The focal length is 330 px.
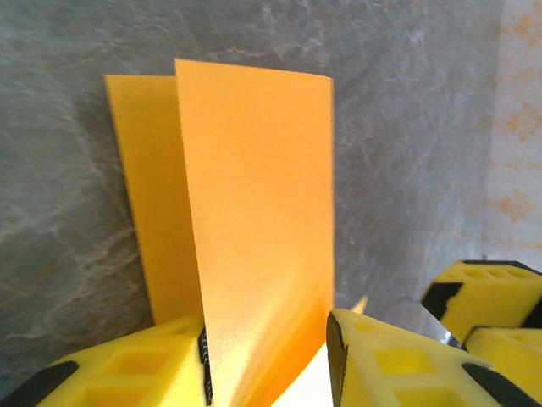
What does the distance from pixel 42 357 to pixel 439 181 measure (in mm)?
321

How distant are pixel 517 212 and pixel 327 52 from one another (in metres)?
0.596

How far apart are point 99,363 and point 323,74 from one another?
134 millimetres

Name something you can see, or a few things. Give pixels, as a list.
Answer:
- paper (255, 213)

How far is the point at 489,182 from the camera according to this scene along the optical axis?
0.581 meters

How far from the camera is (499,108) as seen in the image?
53.7cm

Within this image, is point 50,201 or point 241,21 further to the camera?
point 241,21

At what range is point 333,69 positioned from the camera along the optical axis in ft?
0.500

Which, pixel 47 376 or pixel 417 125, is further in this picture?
pixel 417 125

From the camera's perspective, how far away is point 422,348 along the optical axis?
6.8cm

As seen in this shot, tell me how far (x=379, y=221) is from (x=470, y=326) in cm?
7.5

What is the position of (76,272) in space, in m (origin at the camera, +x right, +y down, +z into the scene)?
(-0.045, 0.016, 0.078)

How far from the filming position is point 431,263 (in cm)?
32.1

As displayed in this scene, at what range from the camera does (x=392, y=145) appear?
0.215m

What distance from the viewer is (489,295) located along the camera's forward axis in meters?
0.167

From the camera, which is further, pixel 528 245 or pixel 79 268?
pixel 528 245

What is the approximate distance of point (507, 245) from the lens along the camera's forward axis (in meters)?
0.597

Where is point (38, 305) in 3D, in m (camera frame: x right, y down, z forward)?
(-0.051, 0.022, 0.073)
